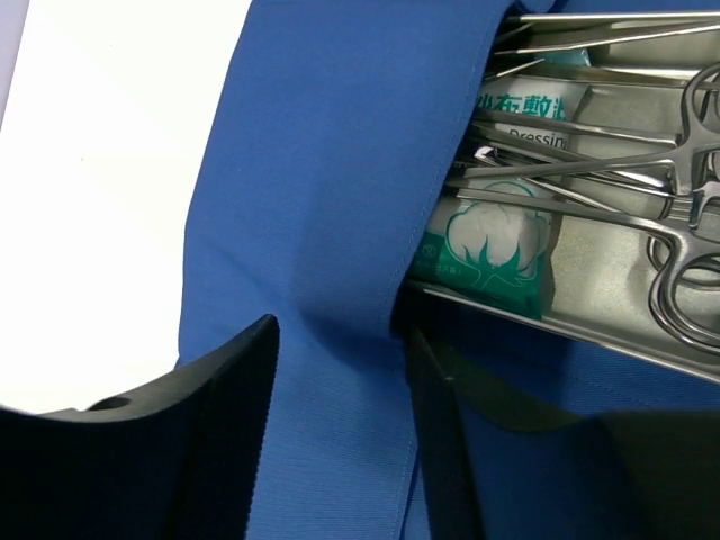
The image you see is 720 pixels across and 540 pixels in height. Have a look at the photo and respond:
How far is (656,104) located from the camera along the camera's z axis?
12.8cm

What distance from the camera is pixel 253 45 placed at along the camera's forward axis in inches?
7.21

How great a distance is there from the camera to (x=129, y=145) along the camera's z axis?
28.0 centimetres

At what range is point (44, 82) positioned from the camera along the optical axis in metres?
0.347

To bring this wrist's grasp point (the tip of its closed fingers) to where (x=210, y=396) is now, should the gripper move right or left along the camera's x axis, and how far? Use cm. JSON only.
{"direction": "left", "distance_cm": 2.2}

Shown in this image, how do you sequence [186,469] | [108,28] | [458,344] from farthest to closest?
[108,28], [458,344], [186,469]

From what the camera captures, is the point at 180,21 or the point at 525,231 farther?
the point at 180,21

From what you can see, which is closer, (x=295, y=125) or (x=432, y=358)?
(x=432, y=358)

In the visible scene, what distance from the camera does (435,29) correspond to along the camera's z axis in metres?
0.138

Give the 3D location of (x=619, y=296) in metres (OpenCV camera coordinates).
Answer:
(0.082, 0.007, 0.137)

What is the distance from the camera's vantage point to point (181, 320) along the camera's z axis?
0.661 ft

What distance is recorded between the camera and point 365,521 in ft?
0.562

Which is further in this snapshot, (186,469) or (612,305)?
(612,305)

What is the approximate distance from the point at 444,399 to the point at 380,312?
5.9 centimetres

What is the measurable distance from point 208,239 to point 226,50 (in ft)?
0.399

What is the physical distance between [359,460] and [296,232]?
0.304 ft

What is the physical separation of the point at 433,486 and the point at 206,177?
15.2cm

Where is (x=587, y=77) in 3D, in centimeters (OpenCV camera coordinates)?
(6.9, -5.9, 13.2)

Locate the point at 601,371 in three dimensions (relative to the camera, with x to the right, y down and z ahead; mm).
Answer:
(76, 31, 137)

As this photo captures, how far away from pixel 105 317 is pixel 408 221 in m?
0.232

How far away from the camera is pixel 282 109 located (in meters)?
0.170

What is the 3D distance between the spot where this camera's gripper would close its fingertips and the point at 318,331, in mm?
17

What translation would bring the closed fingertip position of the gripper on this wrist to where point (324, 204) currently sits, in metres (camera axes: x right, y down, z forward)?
(-0.006, -0.042, 0.006)

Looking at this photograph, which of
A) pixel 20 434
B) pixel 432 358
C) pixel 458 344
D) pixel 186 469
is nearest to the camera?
pixel 20 434

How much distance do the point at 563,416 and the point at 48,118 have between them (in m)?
0.409

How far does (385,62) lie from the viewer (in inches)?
5.81

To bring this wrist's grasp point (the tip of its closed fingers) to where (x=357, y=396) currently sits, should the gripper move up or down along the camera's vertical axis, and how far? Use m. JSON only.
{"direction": "down", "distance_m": 0.030}
